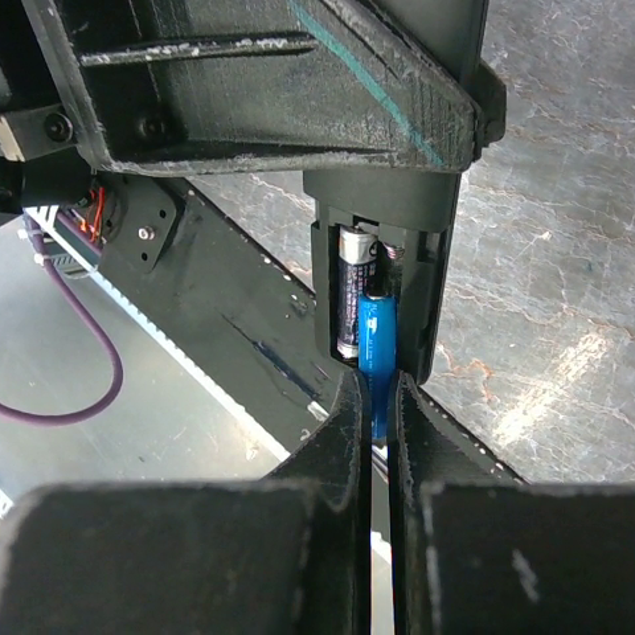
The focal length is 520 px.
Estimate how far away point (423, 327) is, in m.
0.14
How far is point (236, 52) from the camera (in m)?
0.10
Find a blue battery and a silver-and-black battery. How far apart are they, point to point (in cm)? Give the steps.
Blue battery: at (377, 347), depth ≈ 13.5 cm
Silver-and-black battery: at (351, 278), depth ≈ 13.6 cm
Difference across the image ≈ 1.9 cm
Depth difference = 13.6 - 13.5 = 0.1 cm
Total distance = √(difference across the image² + depth difference²) = √(1.9² + 0.1²) = 1.9 cm
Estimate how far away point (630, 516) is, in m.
0.03
